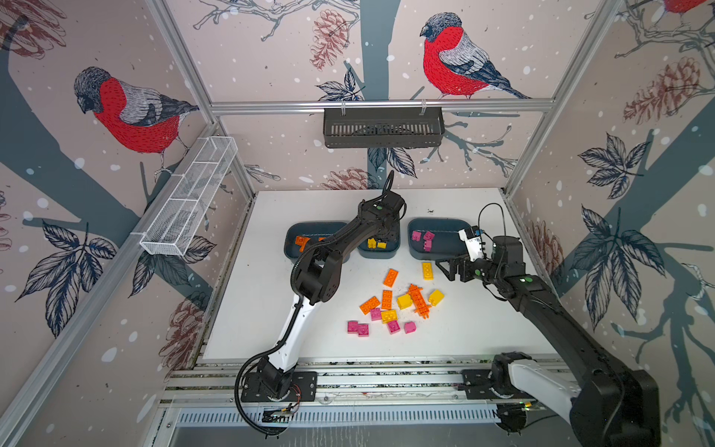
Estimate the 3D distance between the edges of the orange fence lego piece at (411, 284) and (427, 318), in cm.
11.7
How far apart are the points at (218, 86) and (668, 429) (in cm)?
155.1
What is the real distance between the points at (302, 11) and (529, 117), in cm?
86.2
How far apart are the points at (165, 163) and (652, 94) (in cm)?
126.0
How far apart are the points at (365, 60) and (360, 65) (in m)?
0.021
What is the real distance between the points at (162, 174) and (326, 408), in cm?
79.1
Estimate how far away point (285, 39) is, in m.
0.835
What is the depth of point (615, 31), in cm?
75.3
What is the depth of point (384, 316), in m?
0.874
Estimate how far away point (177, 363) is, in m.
0.801
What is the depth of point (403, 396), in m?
0.732
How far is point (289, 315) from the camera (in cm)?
63.6
